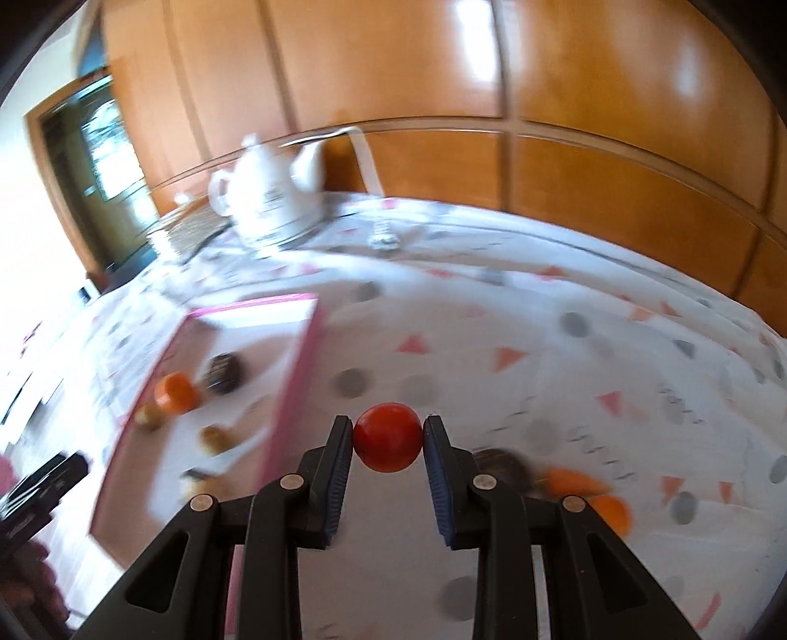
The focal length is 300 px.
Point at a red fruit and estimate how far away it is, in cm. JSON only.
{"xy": [387, 437], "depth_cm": 10.9}
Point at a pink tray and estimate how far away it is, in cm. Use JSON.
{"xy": [294, 389], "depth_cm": 23.3}
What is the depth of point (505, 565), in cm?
4.6
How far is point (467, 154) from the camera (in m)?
0.339
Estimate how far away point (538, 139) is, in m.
0.272
